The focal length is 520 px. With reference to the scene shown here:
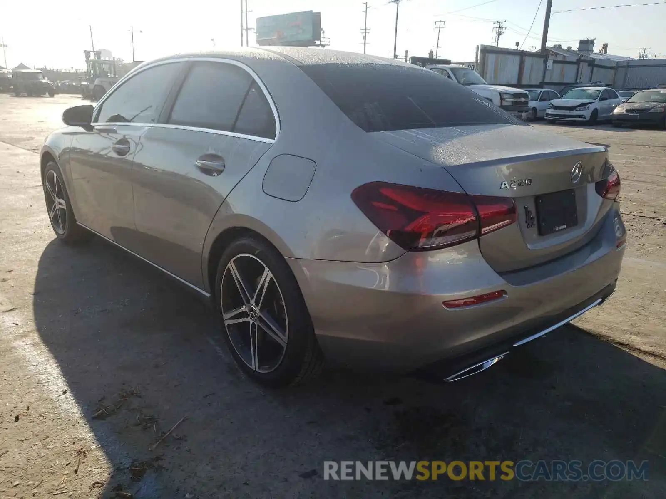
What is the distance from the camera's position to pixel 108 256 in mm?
4578

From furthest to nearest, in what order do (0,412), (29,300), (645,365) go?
(29,300) → (645,365) → (0,412)

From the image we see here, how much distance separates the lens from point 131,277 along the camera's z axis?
4.09m

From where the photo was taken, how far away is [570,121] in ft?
71.2

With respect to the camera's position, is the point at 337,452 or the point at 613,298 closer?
the point at 337,452

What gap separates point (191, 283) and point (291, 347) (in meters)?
0.97

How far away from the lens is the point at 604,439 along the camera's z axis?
2.31 metres

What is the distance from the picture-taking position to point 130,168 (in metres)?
3.38

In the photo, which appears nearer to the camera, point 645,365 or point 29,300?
point 645,365

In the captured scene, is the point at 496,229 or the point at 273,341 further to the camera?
the point at 273,341

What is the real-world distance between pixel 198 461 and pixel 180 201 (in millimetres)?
1398

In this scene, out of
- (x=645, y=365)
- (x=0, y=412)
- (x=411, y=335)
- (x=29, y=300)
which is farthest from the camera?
(x=29, y=300)

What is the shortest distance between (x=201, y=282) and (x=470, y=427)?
161 cm

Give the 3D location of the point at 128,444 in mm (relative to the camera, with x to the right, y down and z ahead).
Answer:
(-876, 837, 2236)

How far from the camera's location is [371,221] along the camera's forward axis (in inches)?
77.6

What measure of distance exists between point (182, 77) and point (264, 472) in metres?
2.36

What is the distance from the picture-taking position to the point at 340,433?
235cm

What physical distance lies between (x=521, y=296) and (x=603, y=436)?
2.72 ft

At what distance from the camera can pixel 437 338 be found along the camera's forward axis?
198cm

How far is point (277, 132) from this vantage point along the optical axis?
246 centimetres

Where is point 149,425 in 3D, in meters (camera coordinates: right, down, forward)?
(-0.83, 0.80, 2.36)

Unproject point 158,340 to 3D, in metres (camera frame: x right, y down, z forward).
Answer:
(-1.05, 0.55, 3.14)

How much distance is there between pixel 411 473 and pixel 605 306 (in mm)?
2274
